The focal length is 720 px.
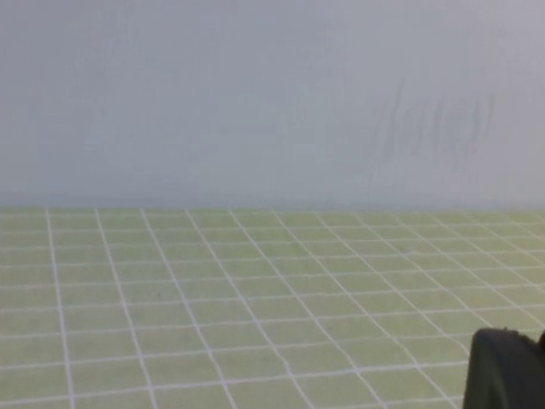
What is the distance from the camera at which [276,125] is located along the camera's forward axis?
0.770 meters

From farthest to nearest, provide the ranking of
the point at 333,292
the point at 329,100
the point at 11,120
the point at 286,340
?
the point at 329,100, the point at 11,120, the point at 333,292, the point at 286,340

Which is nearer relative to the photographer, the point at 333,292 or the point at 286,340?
the point at 286,340

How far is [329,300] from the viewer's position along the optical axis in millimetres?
593

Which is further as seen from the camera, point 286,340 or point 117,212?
point 117,212

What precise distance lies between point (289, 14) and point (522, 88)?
0.976 ft

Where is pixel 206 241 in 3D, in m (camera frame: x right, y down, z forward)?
(-0.063, 0.036, 0.692)

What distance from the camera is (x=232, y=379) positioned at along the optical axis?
1.520 feet

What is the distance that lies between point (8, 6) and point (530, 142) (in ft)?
1.947

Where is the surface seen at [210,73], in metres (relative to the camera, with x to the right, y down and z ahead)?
(-0.062, -0.131, 0.727)

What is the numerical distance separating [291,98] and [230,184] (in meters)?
0.111

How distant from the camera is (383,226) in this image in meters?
0.793

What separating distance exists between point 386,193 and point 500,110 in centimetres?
16.0

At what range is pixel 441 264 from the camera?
700 mm

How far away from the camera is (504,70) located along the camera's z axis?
0.830 metres

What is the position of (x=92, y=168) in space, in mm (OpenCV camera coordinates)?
(-181, -36, 727)

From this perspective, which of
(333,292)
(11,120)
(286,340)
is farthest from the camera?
(11,120)

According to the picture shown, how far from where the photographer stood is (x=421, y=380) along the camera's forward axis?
486 millimetres

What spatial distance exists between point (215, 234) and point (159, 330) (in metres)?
0.210

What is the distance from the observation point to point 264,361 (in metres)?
0.489

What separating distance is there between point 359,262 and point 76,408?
13.25 inches

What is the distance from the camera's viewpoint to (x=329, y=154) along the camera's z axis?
31.59 inches
